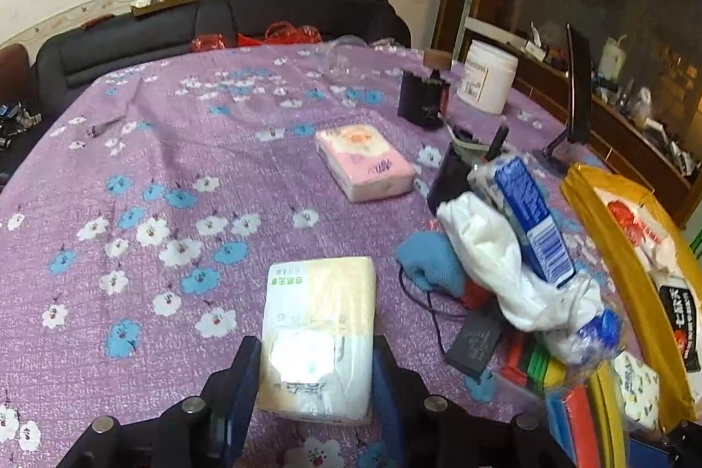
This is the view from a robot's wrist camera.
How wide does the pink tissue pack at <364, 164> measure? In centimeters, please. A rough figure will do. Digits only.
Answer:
6
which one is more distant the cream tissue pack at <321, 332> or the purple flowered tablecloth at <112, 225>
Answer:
purple flowered tablecloth
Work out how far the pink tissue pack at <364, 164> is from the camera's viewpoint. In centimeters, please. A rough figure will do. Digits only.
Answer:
22
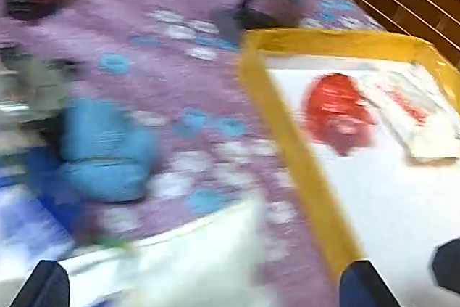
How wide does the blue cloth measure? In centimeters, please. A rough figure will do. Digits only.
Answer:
6
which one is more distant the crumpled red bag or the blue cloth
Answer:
crumpled red bag
